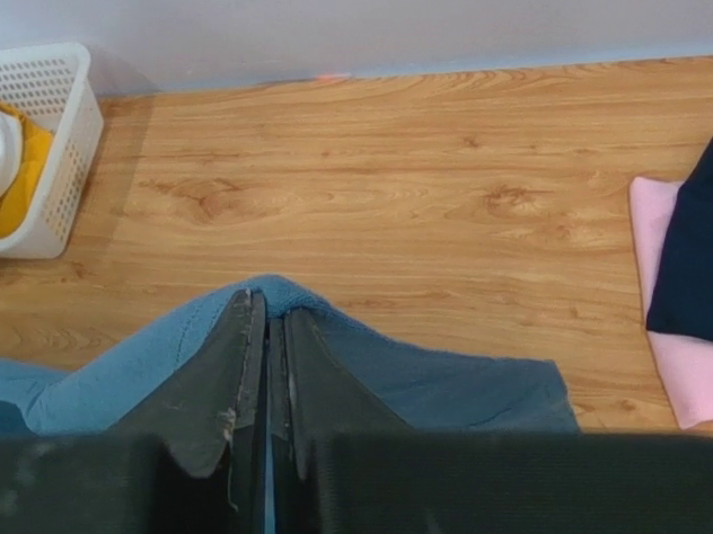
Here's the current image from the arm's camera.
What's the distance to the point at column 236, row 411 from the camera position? about 8.6 centimeters
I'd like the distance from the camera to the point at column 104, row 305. about 75.0 centimeters
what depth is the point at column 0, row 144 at about 80.1 centimeters
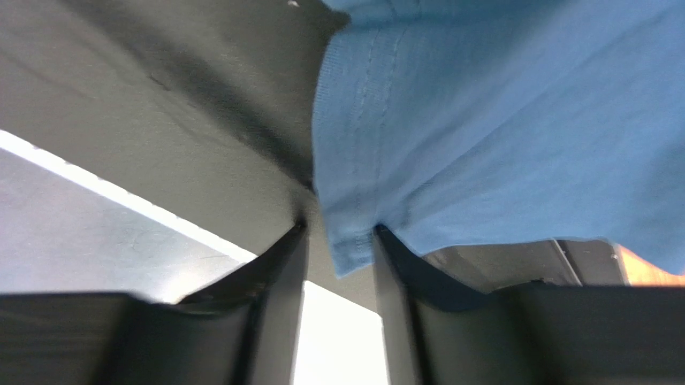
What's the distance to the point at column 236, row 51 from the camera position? about 8.7 centimeters
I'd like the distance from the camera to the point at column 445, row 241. about 16.1 centimeters
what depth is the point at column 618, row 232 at about 15.6 centimeters
